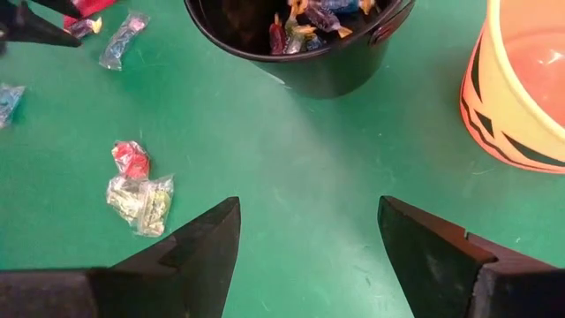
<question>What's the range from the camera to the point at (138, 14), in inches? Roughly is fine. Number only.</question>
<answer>13</answer>
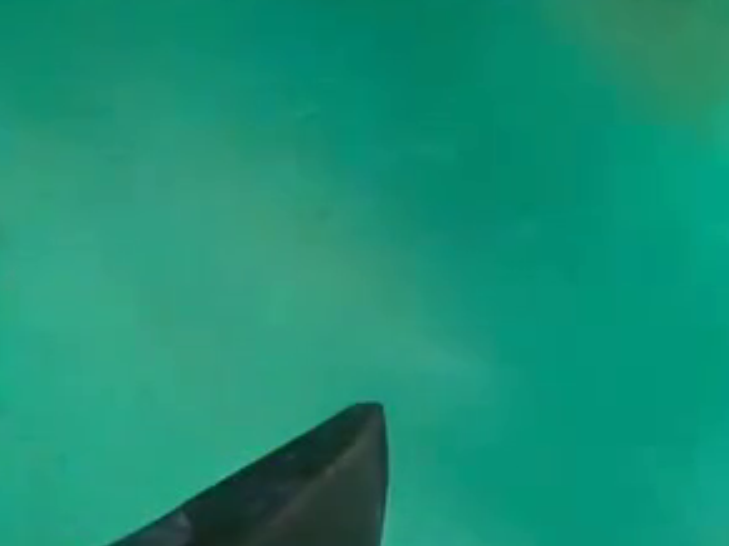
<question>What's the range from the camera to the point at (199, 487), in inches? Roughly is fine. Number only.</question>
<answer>11</answer>
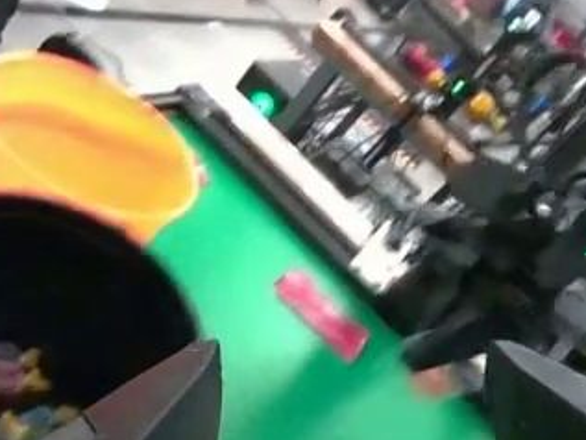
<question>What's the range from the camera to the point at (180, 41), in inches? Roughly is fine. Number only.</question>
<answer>128</answer>
